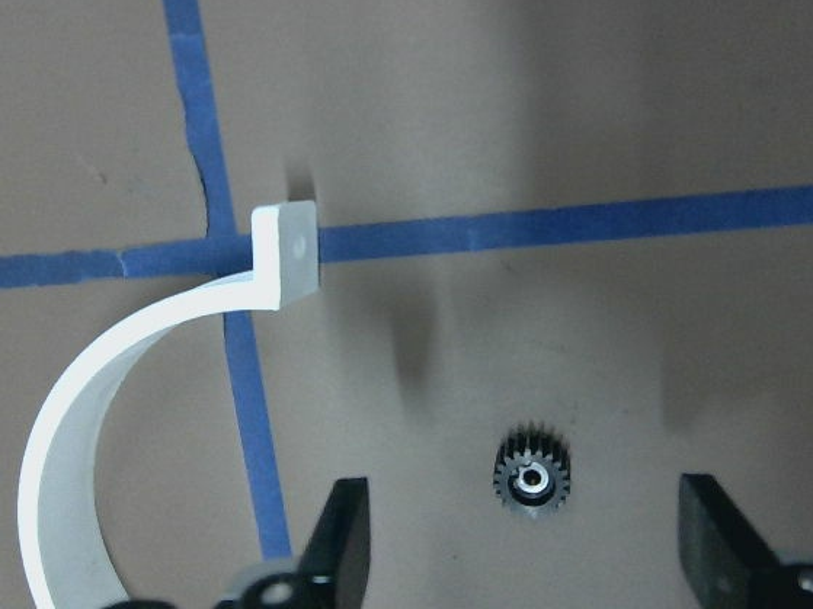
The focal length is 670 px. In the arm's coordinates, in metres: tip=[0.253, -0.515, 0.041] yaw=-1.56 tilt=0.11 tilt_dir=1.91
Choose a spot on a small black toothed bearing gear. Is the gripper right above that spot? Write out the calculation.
Small black toothed bearing gear: pixel (531, 464)
Going straight down, the gripper lands at: (525, 451)
Offset right in the picture ~ 0.002 m
Offset up in the picture ~ -0.004 m
Picture right, in the arm's axes = (cos(yaw), sin(yaw)) = (cos(-1.56), sin(-1.56)) = (0.011, -1.000)
Picture up, in the arm's axes = (-sin(yaw), cos(yaw)) = (1.000, 0.011)
Move = offset right * picture right + offset up * picture up = 0.002 * (0.011, -1.000) + (-0.004) * (1.000, 0.011) = (-0.004, -0.002) m
Target = tip + move = (0.253, -0.515) + (-0.004, -0.002) = (0.249, -0.517) m
Length of the move = sqrt((-0.004)**2 + (-0.002)**2) = 0.004 m
Lined up (within 0.02 m)? 0.004 < 0.02, so yes
